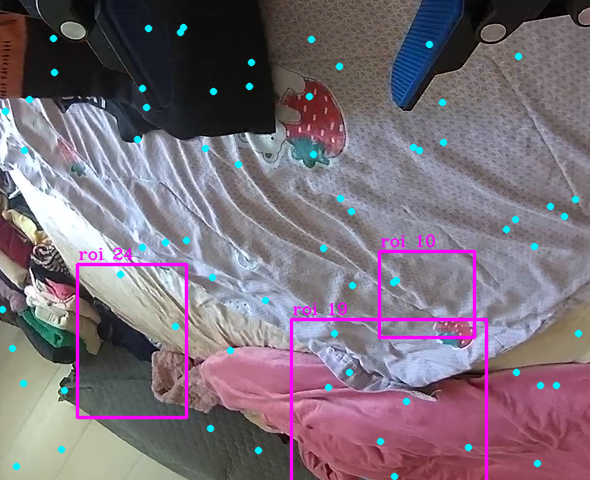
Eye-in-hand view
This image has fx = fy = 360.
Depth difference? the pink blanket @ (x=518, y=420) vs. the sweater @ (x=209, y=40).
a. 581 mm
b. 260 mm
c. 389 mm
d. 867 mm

b.

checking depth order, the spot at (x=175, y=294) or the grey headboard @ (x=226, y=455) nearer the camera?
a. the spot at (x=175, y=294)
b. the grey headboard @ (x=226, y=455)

a.

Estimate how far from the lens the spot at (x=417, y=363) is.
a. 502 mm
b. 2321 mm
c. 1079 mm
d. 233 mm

a.

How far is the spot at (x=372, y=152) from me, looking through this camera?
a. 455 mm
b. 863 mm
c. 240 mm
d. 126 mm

c.

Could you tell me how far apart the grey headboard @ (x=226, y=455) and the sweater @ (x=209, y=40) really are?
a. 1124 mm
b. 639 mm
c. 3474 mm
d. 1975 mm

d.

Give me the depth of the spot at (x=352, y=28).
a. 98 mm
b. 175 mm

b.

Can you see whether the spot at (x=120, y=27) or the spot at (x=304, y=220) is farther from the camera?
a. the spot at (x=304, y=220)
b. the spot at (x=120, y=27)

a.

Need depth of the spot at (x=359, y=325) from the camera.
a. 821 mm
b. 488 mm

b.

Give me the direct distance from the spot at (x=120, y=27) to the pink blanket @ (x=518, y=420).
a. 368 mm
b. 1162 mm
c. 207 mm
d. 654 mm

d.

